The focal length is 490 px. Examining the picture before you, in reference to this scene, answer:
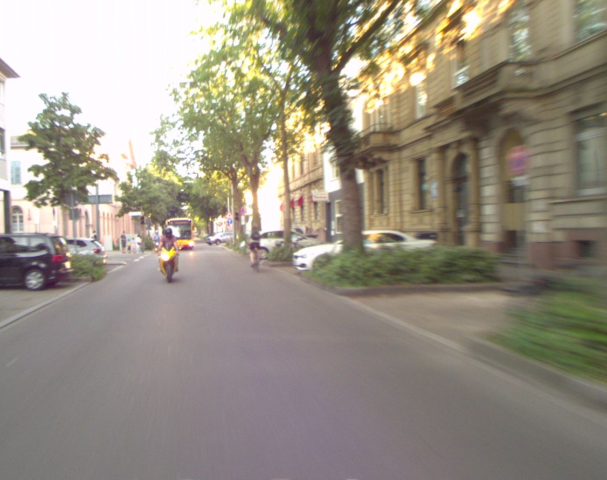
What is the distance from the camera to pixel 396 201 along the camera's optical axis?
80.8 feet

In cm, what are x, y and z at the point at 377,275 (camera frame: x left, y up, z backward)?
(-153, -82, -1208)

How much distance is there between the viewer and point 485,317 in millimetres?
9348

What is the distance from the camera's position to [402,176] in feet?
79.6

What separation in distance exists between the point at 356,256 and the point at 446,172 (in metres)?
9.39

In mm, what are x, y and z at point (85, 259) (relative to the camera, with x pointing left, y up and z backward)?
(7764, -696, -16098)

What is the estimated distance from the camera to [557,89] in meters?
14.5

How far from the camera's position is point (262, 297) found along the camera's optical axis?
452 inches

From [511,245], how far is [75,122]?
15.4m

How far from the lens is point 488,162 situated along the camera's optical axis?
57.1ft

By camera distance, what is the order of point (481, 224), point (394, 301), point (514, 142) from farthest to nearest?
point (481, 224)
point (514, 142)
point (394, 301)

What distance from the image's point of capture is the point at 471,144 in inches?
714

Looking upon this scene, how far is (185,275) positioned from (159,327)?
31.4 feet

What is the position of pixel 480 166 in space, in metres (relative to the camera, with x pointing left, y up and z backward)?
(-5.49, 2.42, -18.13)

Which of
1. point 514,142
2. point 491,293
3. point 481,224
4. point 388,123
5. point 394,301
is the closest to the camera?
point 394,301

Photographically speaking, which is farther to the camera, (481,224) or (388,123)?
(388,123)

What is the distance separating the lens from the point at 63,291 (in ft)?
43.2

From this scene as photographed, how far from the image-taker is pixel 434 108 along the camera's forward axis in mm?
20040

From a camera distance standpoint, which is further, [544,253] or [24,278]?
[544,253]

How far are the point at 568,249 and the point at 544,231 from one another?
875mm

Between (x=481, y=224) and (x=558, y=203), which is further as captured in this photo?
(x=481, y=224)

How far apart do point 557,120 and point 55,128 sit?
50.9 feet

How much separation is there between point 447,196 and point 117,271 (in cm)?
1357
